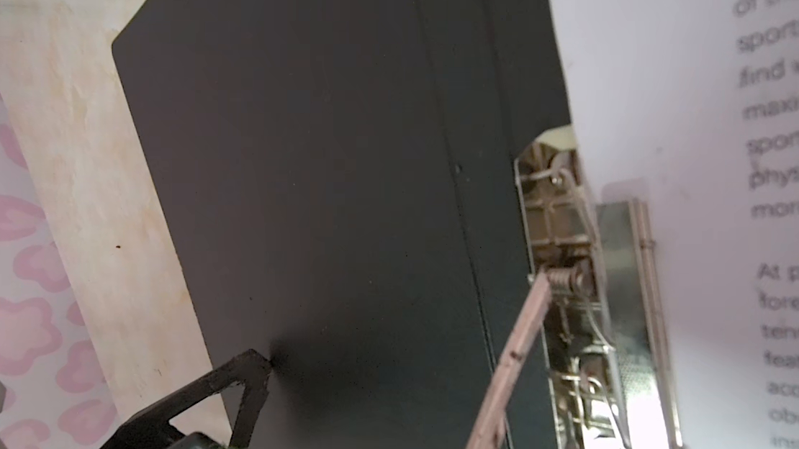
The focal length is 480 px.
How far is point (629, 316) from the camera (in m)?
0.113
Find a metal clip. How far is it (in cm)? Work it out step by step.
Position in the image: (589, 242)
Endpoints: (544, 337), (662, 318)
Size in the image = sqrt((662 - 544)^2 + (337 - 318)^2) = 120 px
Real size ≈ 3.1 cm
Depth = focal length * real size / size in the image = 480 * 3.1 / 120 = 12.4 cm
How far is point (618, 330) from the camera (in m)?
0.116
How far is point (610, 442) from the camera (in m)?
0.125
